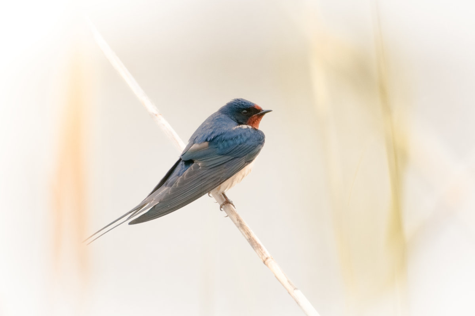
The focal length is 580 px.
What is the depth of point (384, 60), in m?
0.324
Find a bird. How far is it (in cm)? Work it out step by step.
Pixel: (205, 164)
Edges: (88, 244), (270, 109)
Size in pixels = √((270 - 88)² + (244 - 109)²) = 227 px
Actual size ≈ 17.0 cm
Depth = focal length × actual size / size in pixels = 580 × 17.0 / 227 = 43.4 cm
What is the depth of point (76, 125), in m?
0.330
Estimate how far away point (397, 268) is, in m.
0.318
